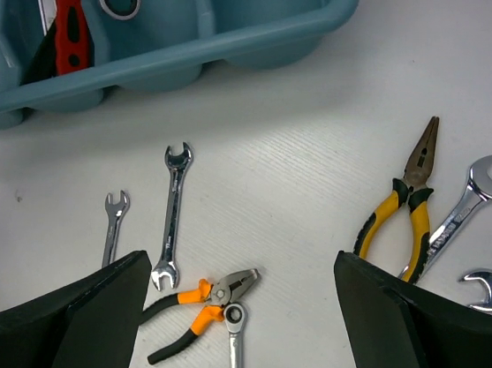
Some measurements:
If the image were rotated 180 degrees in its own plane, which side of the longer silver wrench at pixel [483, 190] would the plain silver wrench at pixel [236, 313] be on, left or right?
right
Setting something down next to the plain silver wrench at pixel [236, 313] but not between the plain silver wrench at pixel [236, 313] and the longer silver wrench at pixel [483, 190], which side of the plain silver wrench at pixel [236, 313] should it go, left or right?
left
